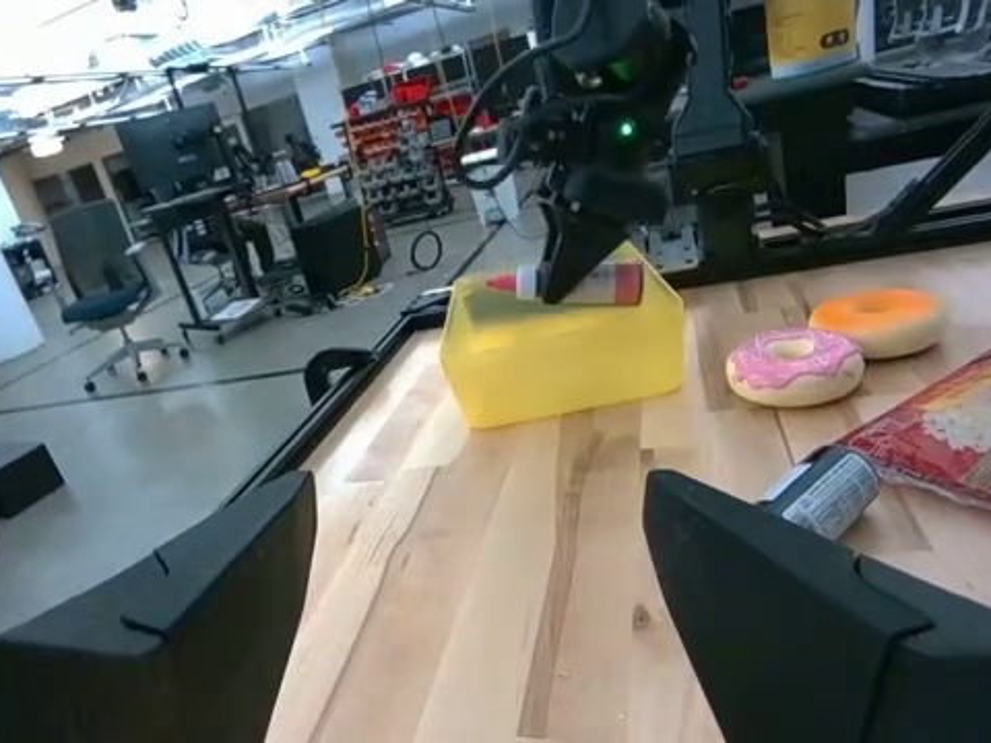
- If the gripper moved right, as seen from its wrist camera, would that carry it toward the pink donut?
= yes
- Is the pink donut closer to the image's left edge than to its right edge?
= no
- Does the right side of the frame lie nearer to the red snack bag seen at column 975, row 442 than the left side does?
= yes
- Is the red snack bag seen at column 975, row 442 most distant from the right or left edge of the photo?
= left
